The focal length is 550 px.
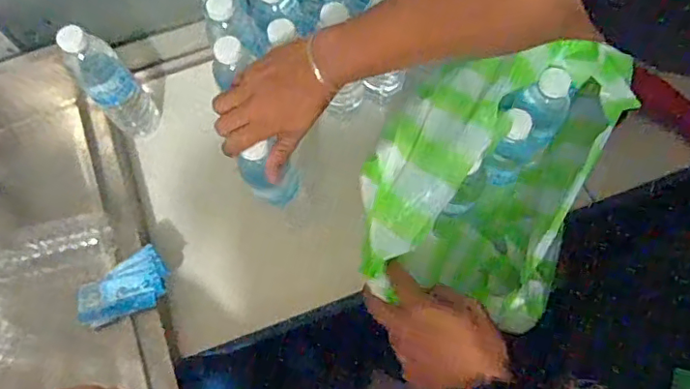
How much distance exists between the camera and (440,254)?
58.5 centimetres

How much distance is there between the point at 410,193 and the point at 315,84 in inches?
5.59

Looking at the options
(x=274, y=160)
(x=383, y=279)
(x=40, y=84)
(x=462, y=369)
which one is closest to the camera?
(x=462, y=369)

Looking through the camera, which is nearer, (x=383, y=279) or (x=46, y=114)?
(x=383, y=279)

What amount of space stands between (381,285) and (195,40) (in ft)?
1.624

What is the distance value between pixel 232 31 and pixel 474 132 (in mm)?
334

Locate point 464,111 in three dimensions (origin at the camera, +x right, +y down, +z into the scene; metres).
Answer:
(0.114, -0.079, 0.521)

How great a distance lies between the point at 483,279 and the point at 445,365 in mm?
152

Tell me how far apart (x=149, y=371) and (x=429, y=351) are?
14.17 inches

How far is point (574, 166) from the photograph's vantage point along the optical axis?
586 millimetres

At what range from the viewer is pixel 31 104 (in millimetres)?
757

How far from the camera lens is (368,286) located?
1.709 feet

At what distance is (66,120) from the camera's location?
30.92 inches

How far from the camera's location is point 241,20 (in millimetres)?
675

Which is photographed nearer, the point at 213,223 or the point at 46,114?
the point at 46,114

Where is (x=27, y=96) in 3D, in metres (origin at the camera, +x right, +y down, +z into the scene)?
(-0.432, -0.134, 0.744)

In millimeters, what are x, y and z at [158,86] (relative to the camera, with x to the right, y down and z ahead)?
(-284, -164, 831)

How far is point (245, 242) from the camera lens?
3.312 feet

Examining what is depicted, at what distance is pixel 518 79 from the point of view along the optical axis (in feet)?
1.885

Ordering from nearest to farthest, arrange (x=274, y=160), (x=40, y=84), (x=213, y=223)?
(x=274, y=160)
(x=40, y=84)
(x=213, y=223)

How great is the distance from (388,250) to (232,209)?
53.3 cm

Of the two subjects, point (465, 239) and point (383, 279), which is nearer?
point (383, 279)

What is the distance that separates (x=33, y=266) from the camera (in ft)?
2.167
